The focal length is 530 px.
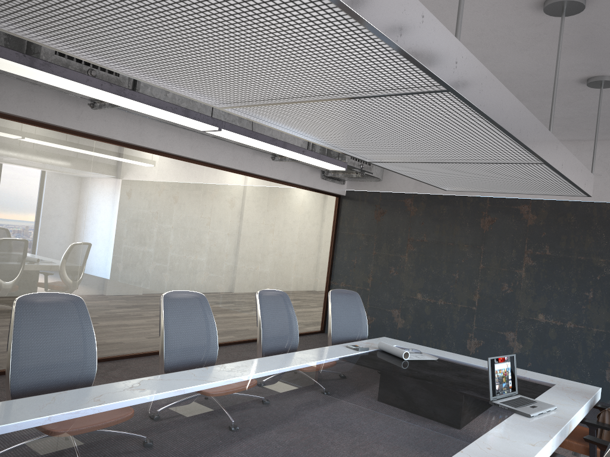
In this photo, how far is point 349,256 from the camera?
9.10 meters

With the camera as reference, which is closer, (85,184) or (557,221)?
(85,184)

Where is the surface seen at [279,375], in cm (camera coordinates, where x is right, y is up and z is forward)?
(-16, -94, 336)

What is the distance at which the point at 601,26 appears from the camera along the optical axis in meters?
3.70

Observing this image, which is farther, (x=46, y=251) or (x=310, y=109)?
(x=46, y=251)

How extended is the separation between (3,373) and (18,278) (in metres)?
0.91

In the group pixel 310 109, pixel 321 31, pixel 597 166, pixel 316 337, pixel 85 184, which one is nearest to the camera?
pixel 321 31

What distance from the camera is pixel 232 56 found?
2.08 m

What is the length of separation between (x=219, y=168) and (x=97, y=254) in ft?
6.57

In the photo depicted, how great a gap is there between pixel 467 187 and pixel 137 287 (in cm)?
383

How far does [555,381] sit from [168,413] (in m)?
3.09

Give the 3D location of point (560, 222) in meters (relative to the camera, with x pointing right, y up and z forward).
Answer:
(3.45, 0.08, 7.15)

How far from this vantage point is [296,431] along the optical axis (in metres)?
2.44

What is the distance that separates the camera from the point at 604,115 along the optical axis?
581 cm

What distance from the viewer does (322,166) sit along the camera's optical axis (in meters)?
5.92

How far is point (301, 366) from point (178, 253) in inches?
133

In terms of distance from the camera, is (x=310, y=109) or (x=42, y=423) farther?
(x=310, y=109)

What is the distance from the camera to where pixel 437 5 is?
367cm

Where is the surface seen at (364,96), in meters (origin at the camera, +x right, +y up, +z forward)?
(0.27, 0.59, 2.34)

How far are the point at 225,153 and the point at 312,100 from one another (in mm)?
4543

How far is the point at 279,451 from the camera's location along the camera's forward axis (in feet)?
7.19

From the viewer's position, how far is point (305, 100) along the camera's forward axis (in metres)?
2.54

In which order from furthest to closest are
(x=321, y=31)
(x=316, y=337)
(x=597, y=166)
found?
1. (x=316, y=337)
2. (x=597, y=166)
3. (x=321, y=31)
